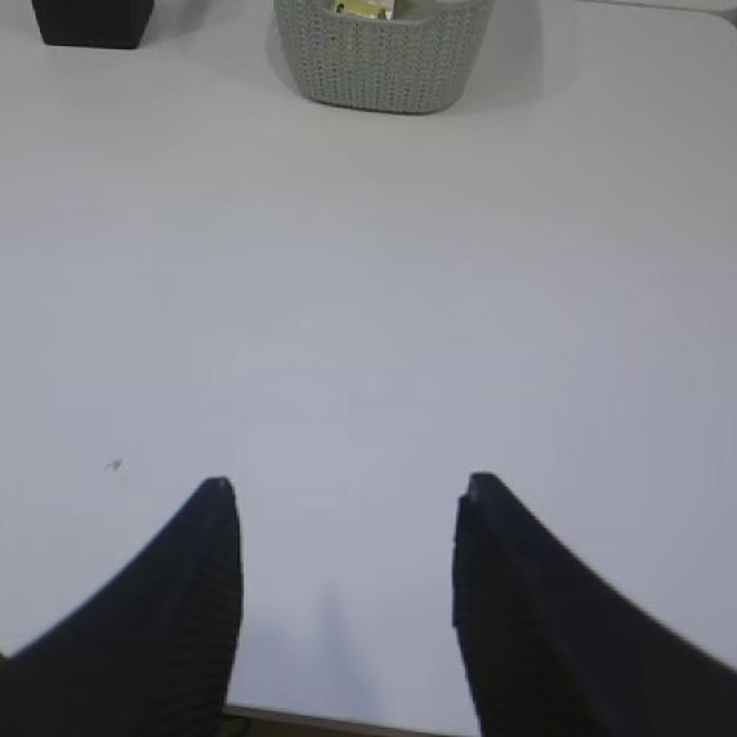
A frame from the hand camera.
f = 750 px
To point right at the basket at (407, 62), the image-frame shift for the gripper is up.
In the left-right direction, the basket at (407, 62) is displaced from the claw by 5 centimetres to the right.
